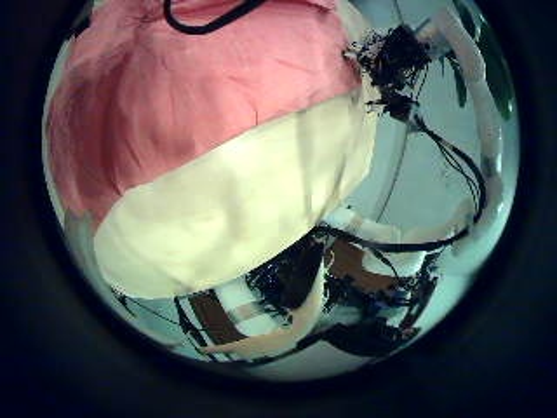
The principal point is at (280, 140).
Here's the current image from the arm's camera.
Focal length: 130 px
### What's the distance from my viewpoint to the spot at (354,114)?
Looks like 0.375 m.

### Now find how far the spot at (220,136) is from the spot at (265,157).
Roughly 0.094 m.

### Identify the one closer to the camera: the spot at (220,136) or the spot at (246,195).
That's the spot at (220,136).

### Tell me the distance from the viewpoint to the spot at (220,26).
The spot at (220,26) sits about 0.105 m away.

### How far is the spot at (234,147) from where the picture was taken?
I'd estimate 0.173 m.

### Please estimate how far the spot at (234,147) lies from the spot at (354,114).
About 0.368 m apart.

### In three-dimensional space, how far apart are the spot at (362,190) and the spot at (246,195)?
Approximately 1.347 m.

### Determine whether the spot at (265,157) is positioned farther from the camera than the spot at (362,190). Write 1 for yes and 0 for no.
0

